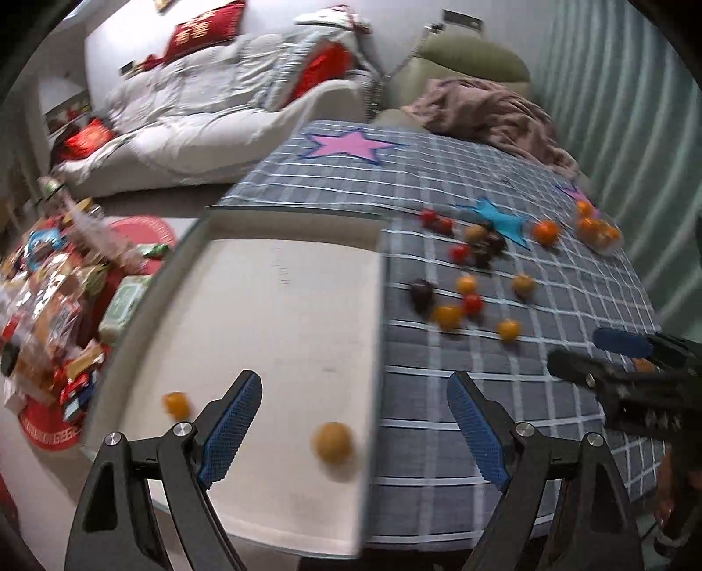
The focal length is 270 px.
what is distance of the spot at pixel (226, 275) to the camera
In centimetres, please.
Estimated at 25.2 centimetres.
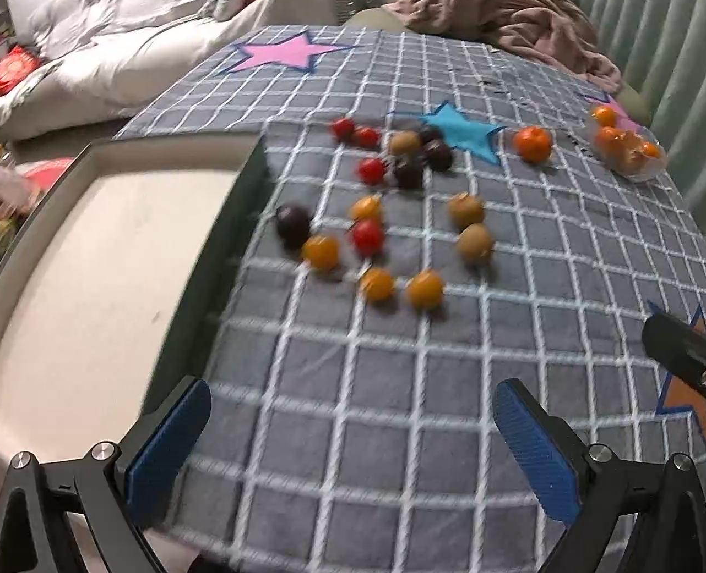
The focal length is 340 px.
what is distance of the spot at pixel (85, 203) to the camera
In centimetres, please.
Estimated at 24.8 centimetres.
